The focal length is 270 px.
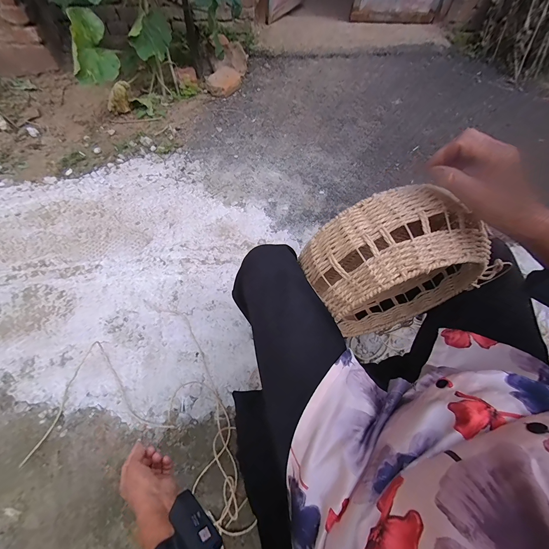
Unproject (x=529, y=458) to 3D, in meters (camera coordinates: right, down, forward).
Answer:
(0.175, 0.126, 0.185)

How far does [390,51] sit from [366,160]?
1.410 metres

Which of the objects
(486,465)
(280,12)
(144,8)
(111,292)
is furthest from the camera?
(280,12)

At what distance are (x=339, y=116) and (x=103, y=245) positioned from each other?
140.9 cm

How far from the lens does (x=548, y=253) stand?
297 mm

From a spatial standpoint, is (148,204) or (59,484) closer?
(59,484)

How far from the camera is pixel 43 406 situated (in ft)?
2.384

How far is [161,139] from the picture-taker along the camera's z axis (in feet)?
4.273

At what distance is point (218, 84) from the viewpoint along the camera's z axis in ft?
4.944

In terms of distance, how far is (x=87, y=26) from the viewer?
3.407ft

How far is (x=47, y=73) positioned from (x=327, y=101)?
159.3 centimetres

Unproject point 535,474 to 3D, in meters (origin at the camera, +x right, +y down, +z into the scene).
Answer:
(0.168, 0.129, 0.174)

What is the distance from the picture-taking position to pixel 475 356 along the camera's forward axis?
0.403 meters

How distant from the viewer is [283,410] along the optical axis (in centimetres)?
37.9

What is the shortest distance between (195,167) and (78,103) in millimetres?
806

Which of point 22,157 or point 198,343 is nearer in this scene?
point 198,343

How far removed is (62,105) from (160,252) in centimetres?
116.0

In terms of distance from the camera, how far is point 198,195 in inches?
44.90

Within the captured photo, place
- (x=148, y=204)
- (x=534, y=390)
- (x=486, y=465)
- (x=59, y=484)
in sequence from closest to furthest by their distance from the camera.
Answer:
(x=486, y=465) < (x=534, y=390) < (x=59, y=484) < (x=148, y=204)

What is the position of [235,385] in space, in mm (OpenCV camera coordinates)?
(-110, 318, 774)

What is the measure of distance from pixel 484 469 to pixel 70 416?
0.904 m

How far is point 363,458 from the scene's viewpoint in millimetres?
290
